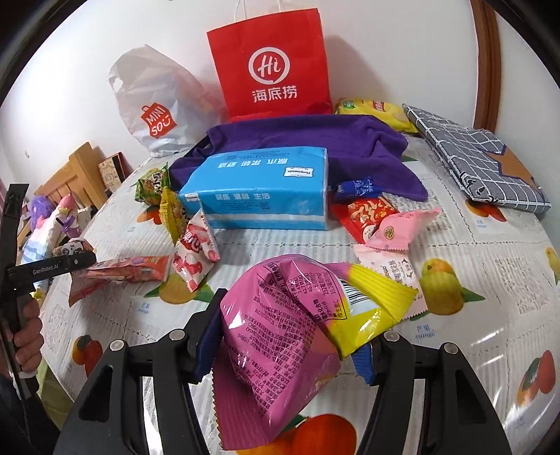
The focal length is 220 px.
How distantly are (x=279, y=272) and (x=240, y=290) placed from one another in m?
0.018

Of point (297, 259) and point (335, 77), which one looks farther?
point (335, 77)

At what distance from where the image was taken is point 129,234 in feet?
0.899

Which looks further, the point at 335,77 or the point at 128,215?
the point at 335,77

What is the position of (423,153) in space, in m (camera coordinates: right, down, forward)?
(0.249, -0.151, 0.305)

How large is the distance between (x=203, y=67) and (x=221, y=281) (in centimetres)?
57.5

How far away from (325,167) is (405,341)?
0.564 ft

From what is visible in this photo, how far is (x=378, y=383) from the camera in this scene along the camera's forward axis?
0.196 feet

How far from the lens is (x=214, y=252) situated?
192mm

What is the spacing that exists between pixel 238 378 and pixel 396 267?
0.141 meters

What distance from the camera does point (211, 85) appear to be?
46.0 cm

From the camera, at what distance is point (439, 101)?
37.6 cm

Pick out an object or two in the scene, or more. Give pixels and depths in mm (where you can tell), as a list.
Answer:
- purple cloth (314, 140): 372 mm
- grey checked pouch (472, 161)
- blue tissue pack (266, 190): 190 mm
- red paper bag (271, 67): 325 mm
- red packet (367, 216): 198 mm
- red-white packet (194, 252): 191 mm

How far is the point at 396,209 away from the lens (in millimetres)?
204

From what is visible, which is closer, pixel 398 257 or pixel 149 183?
pixel 398 257

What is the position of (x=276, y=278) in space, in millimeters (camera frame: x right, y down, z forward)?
(-3, 17, 90)

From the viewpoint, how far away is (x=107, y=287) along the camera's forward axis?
0.661 feet

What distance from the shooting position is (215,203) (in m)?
0.211
